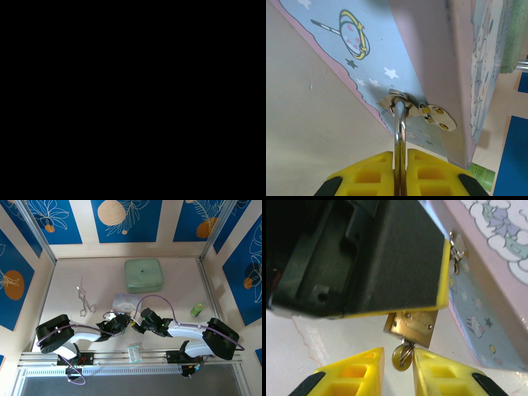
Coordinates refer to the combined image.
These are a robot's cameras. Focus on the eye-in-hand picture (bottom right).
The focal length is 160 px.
Is the padlock seen at (412, 324) inside 0.9 cm of the manipulator's finger tips?
No

